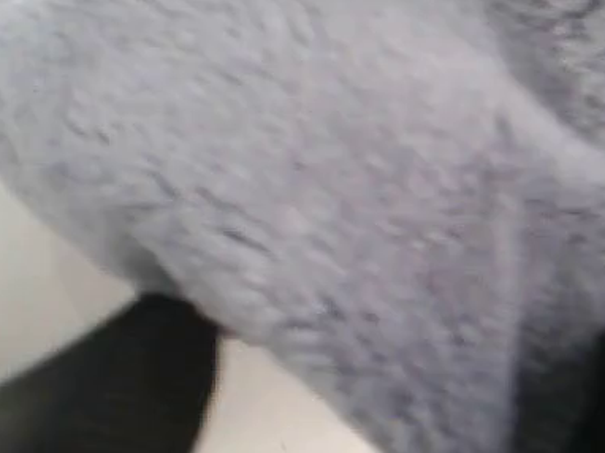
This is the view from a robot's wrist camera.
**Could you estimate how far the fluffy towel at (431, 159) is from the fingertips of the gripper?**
Something like 0.040 meters.

